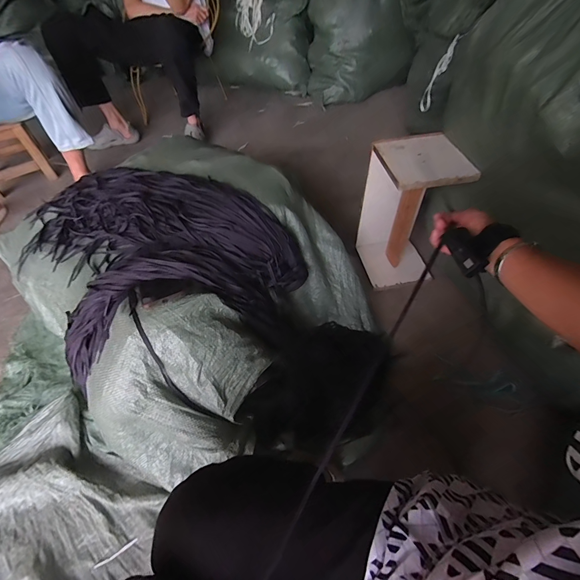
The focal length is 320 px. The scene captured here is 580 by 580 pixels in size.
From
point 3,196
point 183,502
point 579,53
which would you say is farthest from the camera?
point 3,196

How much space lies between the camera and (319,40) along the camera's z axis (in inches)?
79.04

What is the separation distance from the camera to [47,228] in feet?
2.642

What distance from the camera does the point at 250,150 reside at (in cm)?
214.8

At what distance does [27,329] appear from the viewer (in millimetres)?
1018

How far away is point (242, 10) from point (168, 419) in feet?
8.152

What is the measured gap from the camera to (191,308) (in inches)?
23.77

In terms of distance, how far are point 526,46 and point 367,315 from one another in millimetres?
680

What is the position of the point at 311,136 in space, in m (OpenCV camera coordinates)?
(0.132, -0.964, 1.983)

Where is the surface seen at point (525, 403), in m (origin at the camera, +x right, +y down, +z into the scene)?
(0.623, 0.300, 0.833)

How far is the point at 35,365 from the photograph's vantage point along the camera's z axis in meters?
0.926

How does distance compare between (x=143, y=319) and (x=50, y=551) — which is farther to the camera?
(x=50, y=551)

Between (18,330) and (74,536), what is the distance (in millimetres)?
664

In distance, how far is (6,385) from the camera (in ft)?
2.965

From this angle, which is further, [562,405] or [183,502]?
[562,405]

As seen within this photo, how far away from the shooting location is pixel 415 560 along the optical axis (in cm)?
31.1

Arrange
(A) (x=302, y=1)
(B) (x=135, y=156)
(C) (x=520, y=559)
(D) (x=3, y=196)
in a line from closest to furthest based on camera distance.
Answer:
(C) (x=520, y=559) → (B) (x=135, y=156) → (D) (x=3, y=196) → (A) (x=302, y=1)

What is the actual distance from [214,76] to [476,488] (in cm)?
242.5

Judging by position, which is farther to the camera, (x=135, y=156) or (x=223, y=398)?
(x=135, y=156)

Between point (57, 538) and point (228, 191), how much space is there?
0.861 m

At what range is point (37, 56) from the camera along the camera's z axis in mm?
1064

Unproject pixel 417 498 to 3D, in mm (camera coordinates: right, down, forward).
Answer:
(147, 241, 364)

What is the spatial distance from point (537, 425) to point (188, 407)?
32.09 inches
